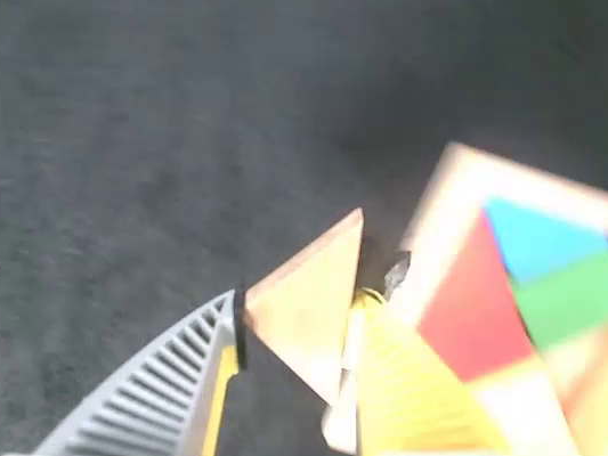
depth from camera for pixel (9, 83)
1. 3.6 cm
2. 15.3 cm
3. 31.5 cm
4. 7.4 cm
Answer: 2. 15.3 cm
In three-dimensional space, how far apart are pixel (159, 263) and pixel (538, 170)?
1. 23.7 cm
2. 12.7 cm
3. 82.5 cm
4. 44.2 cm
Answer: 2. 12.7 cm
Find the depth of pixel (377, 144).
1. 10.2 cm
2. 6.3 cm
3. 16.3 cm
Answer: 3. 16.3 cm
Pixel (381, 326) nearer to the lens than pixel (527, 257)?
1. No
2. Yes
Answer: 2. Yes
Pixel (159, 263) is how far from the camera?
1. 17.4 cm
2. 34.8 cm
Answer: 1. 17.4 cm
